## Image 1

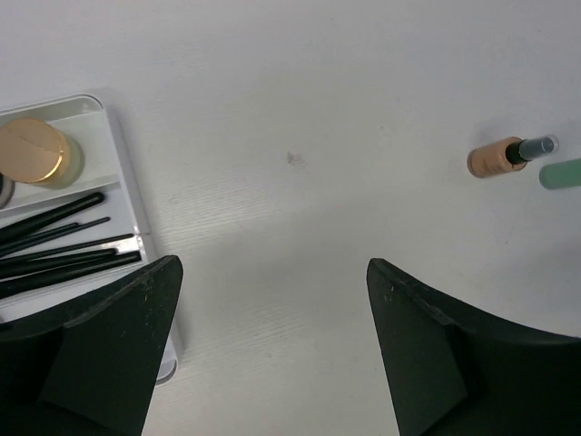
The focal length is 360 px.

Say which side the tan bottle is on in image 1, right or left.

right

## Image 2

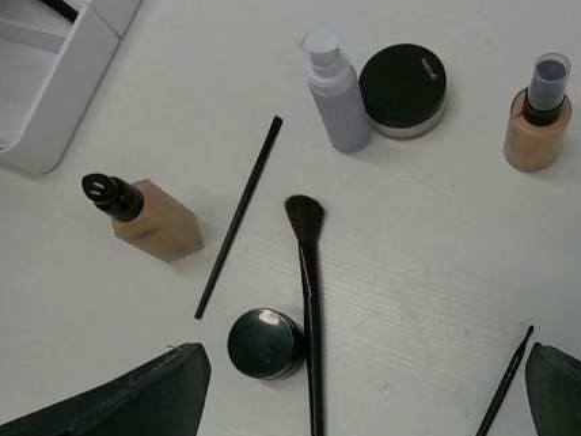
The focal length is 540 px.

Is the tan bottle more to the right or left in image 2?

left

